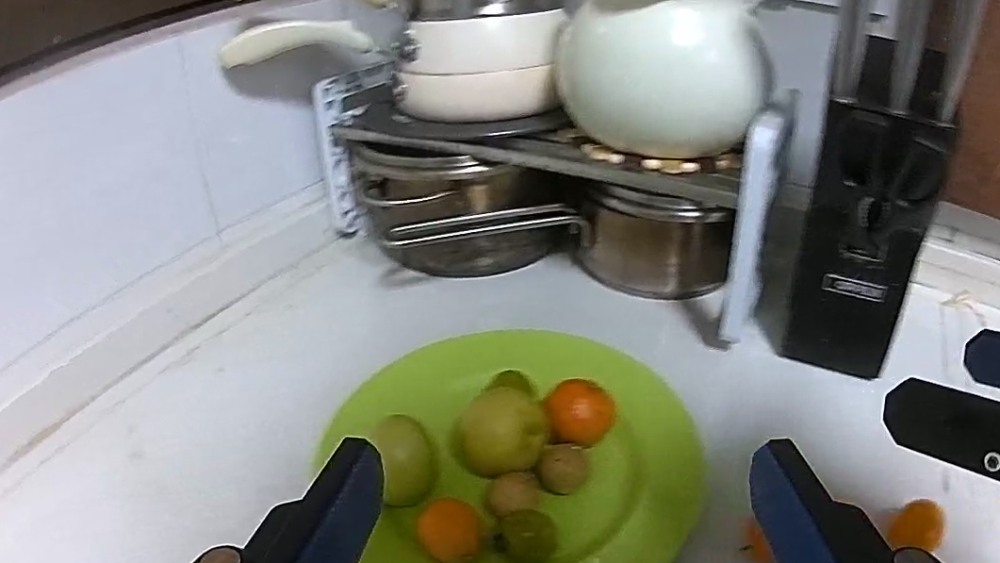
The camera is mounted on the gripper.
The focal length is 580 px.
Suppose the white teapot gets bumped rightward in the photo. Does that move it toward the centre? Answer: No
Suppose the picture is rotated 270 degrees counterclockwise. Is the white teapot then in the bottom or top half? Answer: Bottom
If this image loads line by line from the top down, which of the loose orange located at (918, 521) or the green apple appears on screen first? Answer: The green apple
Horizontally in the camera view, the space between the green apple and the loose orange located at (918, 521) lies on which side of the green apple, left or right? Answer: Right
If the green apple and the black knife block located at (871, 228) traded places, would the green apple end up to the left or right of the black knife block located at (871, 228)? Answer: Right
